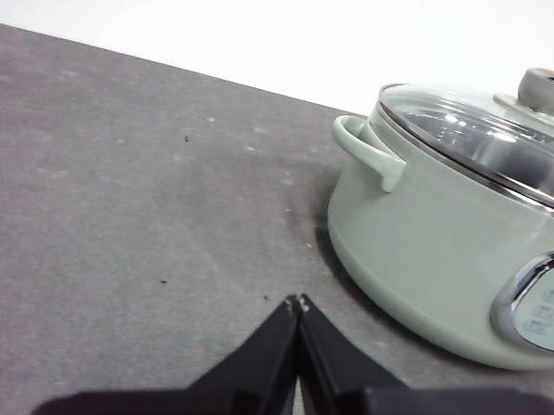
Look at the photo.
The approach-axis offset between the TCP and the pot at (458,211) is 13.0 cm.
In this image, the knob at (548,92) sits on the gripper's right.
Per the wrist feed, pointing the jaws at the knob at (548,92) needs a move up.
In the gripper's forward direction, the gap from the tips to the knob at (548,92) measures 19.5 cm.
For the fingers to line up with the pot, the hand should shift 9.9 cm to the right.
